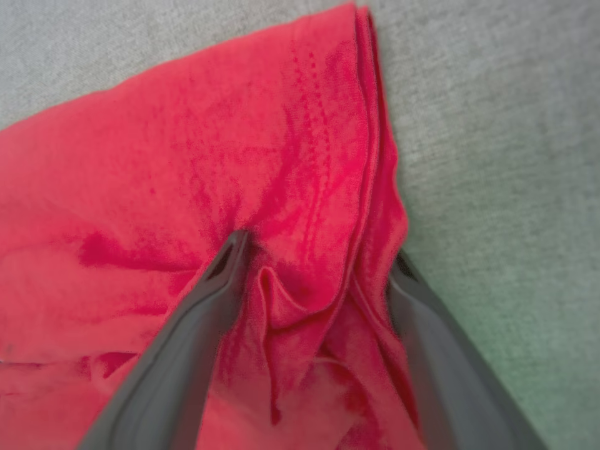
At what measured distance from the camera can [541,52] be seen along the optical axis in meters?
0.07

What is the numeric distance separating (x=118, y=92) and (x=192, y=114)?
33 millimetres

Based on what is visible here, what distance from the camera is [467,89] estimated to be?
79 mm

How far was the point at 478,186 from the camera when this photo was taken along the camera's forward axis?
8.0 centimetres

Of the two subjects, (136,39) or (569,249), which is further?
(136,39)

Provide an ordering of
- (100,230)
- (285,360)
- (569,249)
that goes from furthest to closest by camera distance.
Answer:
(100,230) → (285,360) → (569,249)

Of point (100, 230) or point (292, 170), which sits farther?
point (100, 230)

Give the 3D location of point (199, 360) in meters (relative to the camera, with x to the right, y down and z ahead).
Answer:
(-0.023, 0.031, 0.069)

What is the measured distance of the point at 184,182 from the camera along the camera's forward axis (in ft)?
0.34

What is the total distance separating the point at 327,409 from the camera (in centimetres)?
9.4

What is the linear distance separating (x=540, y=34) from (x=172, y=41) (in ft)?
0.37

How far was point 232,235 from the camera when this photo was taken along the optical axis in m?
0.10

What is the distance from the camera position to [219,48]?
3.69 inches

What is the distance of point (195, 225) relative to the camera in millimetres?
106

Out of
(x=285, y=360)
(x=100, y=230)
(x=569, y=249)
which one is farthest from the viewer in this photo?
(x=100, y=230)

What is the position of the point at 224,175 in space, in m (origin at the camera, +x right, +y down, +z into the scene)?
(-0.025, -0.016, 0.100)

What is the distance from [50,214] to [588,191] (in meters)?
0.18

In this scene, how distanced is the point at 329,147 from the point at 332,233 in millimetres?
25

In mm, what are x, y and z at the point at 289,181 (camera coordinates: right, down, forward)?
(-3, -14, 94)

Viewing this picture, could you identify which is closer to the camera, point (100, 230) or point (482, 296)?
point (482, 296)

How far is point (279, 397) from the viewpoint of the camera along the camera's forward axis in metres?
0.10

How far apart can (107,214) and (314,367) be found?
0.09 m

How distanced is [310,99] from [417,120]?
31 millimetres
